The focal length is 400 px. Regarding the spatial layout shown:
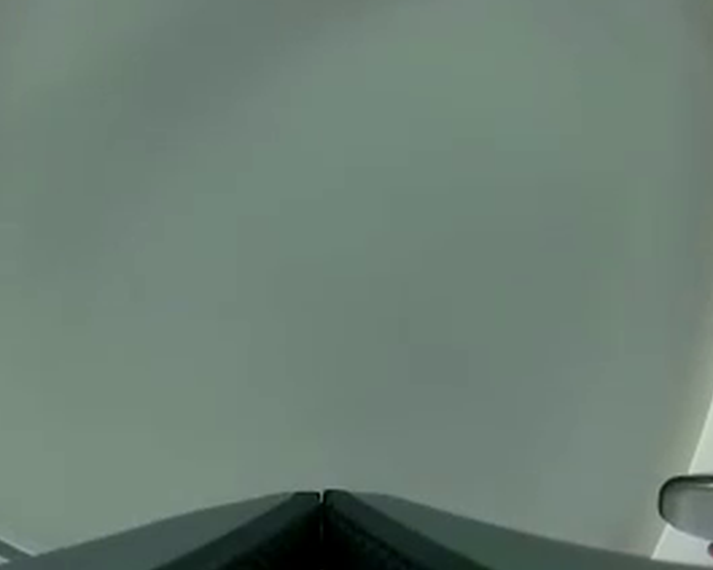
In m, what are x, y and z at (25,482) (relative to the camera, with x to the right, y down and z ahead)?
(-0.276, 0.166, 0.258)

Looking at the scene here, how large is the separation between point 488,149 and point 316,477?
0.892 feet

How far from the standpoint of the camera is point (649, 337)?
0.304 meters

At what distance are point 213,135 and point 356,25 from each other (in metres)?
0.133

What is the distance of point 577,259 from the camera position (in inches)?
11.56

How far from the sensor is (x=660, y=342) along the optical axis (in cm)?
30.5

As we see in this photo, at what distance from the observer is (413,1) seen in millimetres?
276

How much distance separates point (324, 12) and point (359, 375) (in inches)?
10.54

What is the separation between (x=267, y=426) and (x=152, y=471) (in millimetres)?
100

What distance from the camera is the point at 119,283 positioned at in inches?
10.29

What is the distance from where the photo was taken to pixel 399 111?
0.277 metres

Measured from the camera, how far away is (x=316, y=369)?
0.278m

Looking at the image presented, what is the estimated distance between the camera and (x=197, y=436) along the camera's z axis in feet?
0.887

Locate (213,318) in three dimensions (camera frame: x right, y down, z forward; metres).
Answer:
(-0.098, 0.023, 0.269)

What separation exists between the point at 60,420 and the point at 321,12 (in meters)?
0.370

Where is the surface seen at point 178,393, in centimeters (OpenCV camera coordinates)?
(-12.6, 7.8, 26.8)

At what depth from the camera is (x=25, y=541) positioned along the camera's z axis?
10.19 inches

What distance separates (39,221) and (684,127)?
54.6 cm
